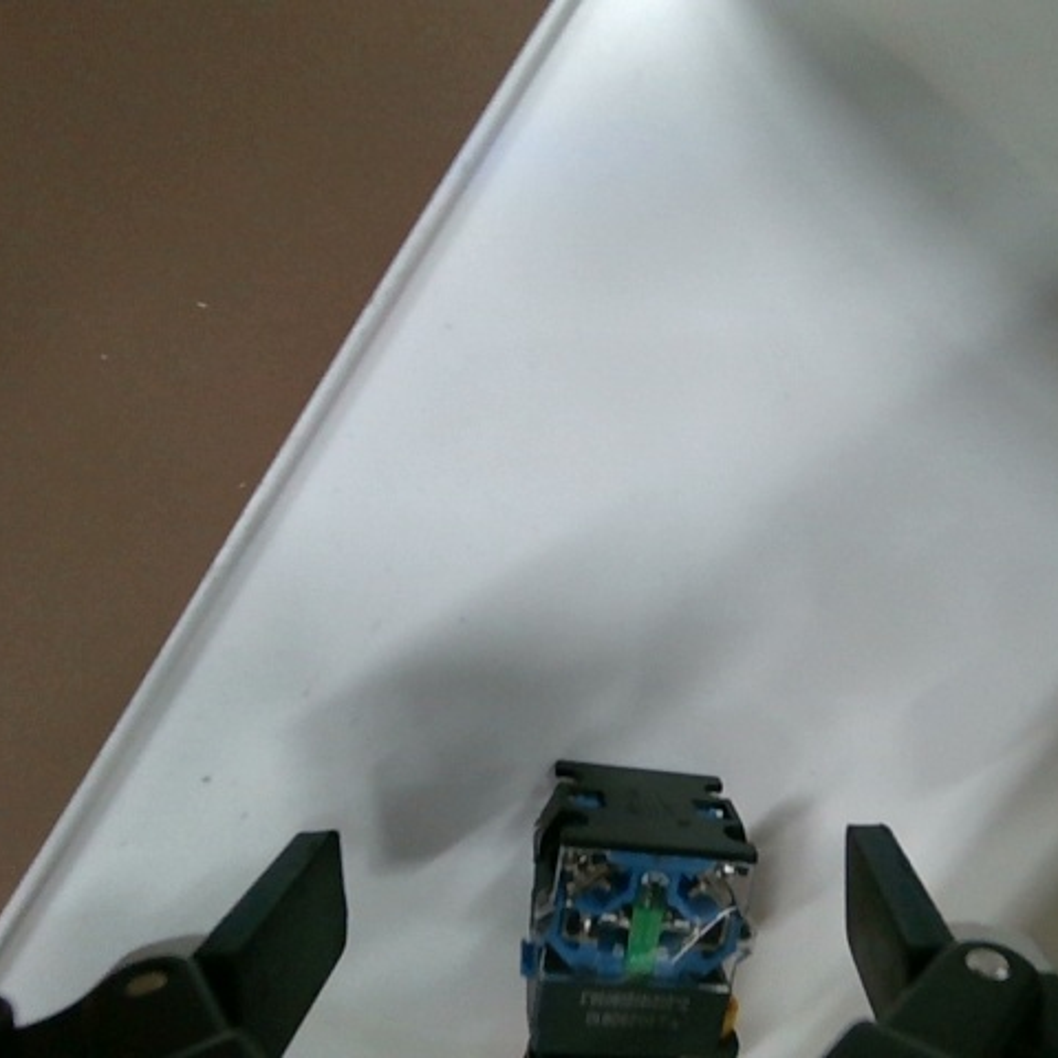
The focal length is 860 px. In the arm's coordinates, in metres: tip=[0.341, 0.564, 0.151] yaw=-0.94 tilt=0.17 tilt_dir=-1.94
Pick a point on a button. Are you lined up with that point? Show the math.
Button: at (598, 937)
Spot straight below the gripper: (595, 842)
Error right in the picture ≈ 0.000 m
Error up in the picture ≈ 0.000 m
Picture right, in the arm's axes = (cos(yaw), sin(yaw)) = (cos(-0.94), sin(-0.94)) = (0.590, -0.808)
Picture up, in the arm's axes = (-sin(yaw), cos(yaw)) = (0.808, 0.590)
Move = error right × picture right + error up × picture up = 0.000 × (0.590, -0.808) + 0.000 × (0.808, 0.590) = (0.000, 0.000) m
Target = tip + move = (0.341, 0.564) + (0.000, 0.000) = (0.341, 0.564) m
Length of the move = √(0.000² + 0.000²) = 0.000 m
Lined up (within 0.02 m)? 0.000 < 0.02, so yes
